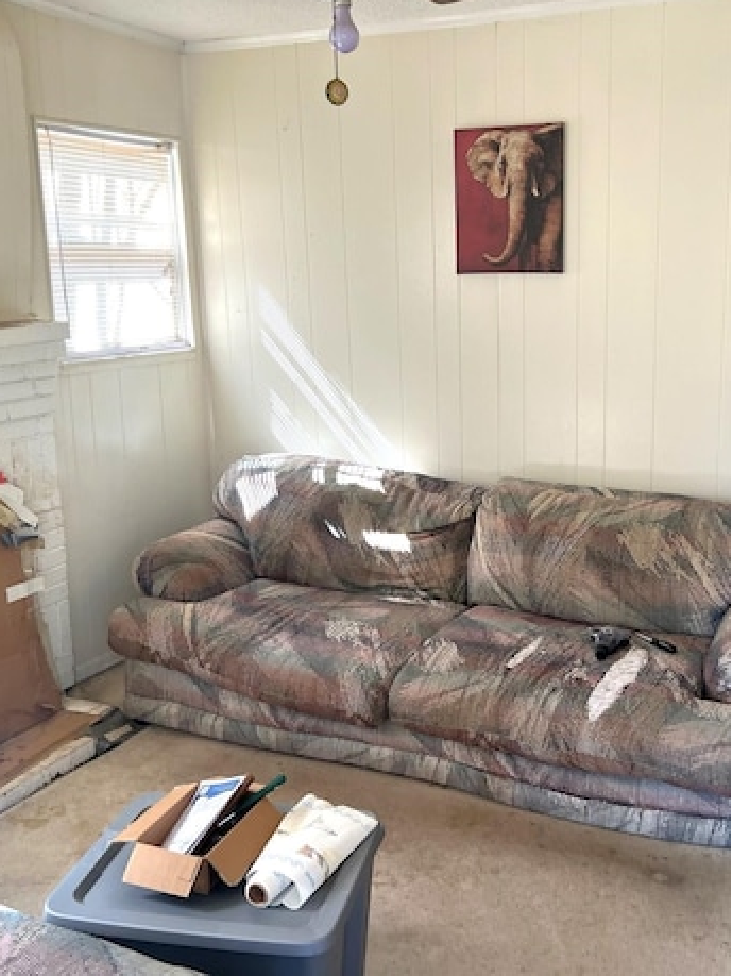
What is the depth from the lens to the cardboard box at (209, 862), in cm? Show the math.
Edge pixels: (114, 838), (270, 838)
Actual span parallel to the image plane ~ 28.7 cm
Apparent span = 270 - 114 = 156 px
Focal length ~ 970 px
Depth = focal length * actual span / apparent span = 970 * 28.7 / 156 = 178.5 cm
